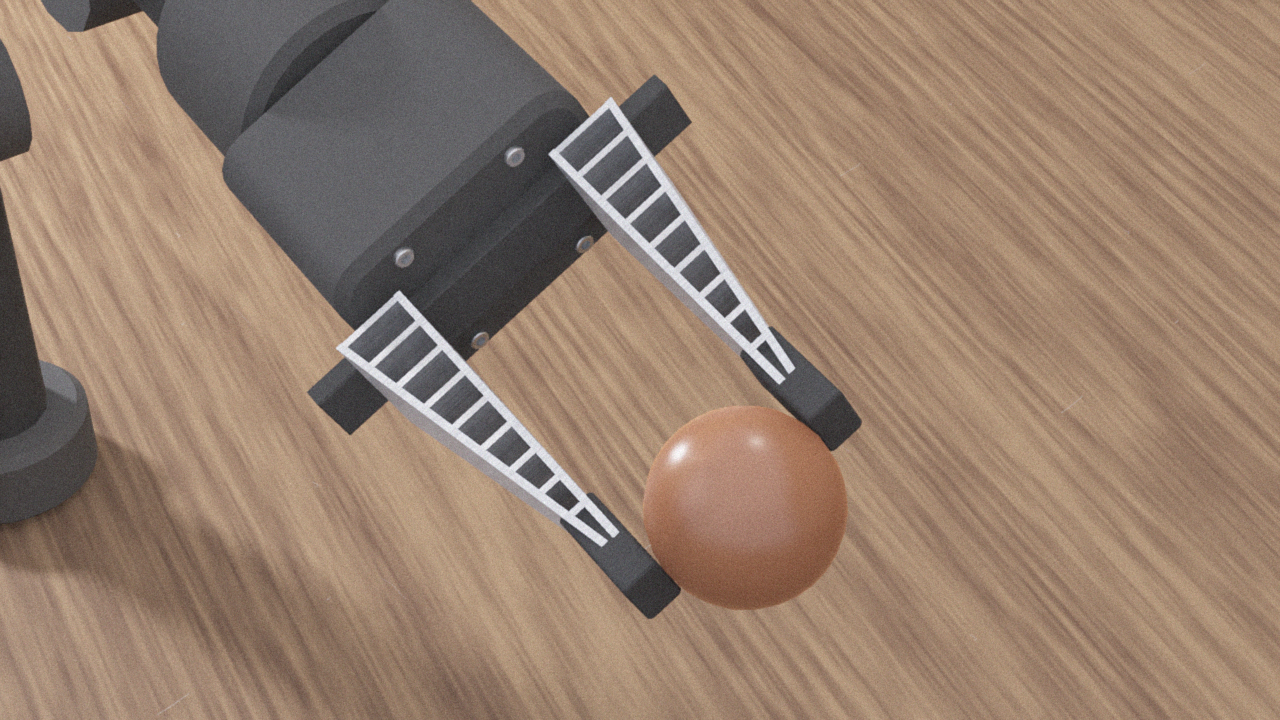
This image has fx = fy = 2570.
Looking through the camera, the point at 830,76 is about one hundred thirty-six centimetres away.
Looking through the camera, the ball near 745,507 is about fifty-two centimetres away.
Looking through the camera, the point at 838,167 is about one hundred thirty centimetres away.
Looking through the camera, the point at 955,430 is about one hundred thirteen centimetres away.
Looking through the camera, the point at 860,91 is about one hundred thirty-five centimetres away.
